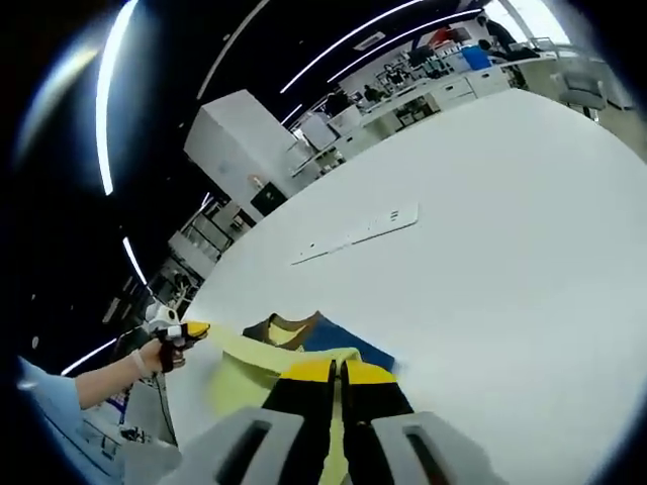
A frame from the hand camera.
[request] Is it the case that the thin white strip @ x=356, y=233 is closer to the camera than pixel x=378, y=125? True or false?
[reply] true
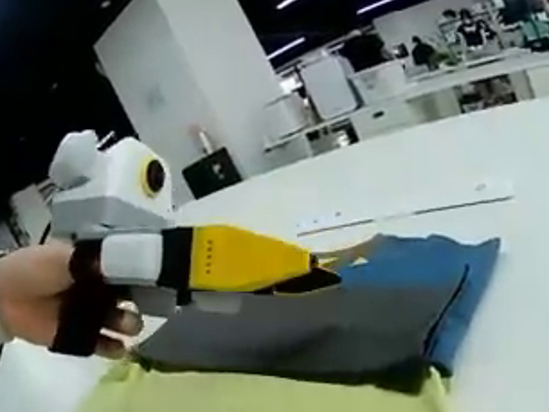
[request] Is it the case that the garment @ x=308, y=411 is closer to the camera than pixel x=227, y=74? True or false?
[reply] true
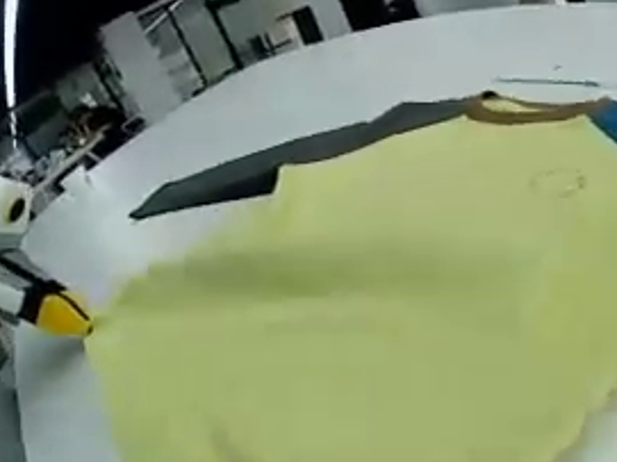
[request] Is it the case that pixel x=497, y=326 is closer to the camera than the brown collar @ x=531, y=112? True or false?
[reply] true
